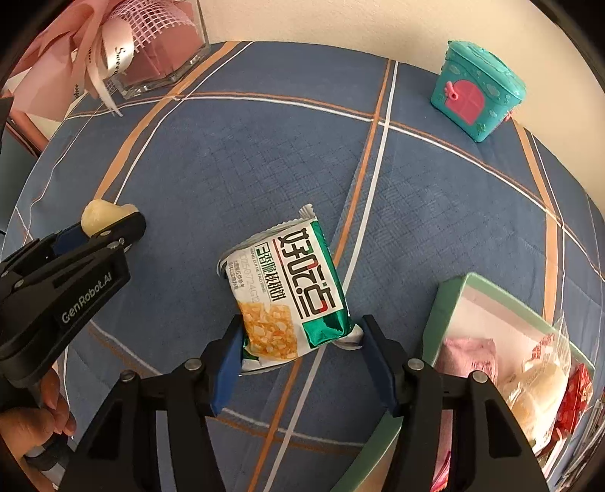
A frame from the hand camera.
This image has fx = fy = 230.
### The green-and-white snack packet less wide than 0.061 m? Answer yes or no.
Yes.

### Which one is more distant from the lens: the blue checked tablecloth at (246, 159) or the green-and-white snack packet?
The blue checked tablecloth.

### At what distance from the camera does the green box appear?
0.113 m.

